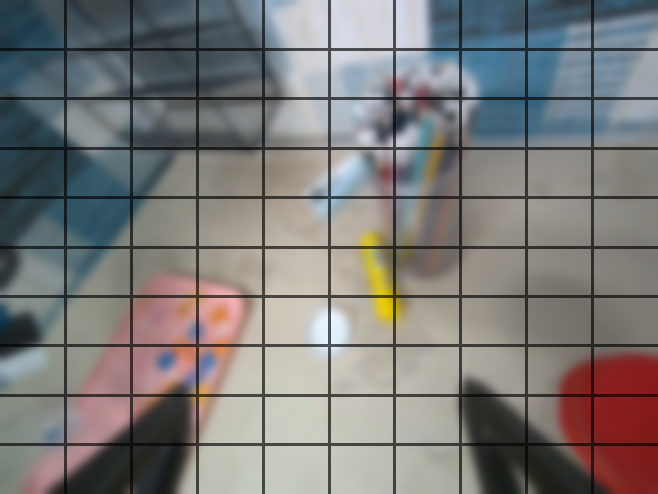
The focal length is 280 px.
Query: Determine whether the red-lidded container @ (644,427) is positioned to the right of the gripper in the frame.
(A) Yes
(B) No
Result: A
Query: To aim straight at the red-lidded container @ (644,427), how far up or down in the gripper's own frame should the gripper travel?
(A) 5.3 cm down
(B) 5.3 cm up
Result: A
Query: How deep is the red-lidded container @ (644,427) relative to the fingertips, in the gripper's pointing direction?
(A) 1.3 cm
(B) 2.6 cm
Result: B
